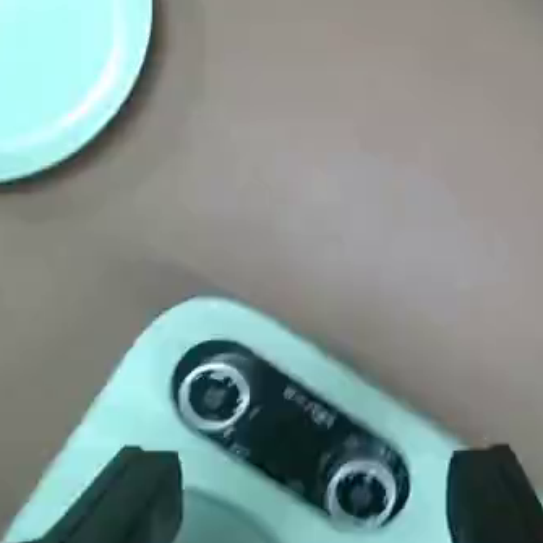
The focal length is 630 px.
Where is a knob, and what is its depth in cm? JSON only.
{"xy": [214, 394], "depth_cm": 29.7}
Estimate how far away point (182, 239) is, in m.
0.371
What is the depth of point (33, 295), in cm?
36.8
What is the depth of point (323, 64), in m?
0.374
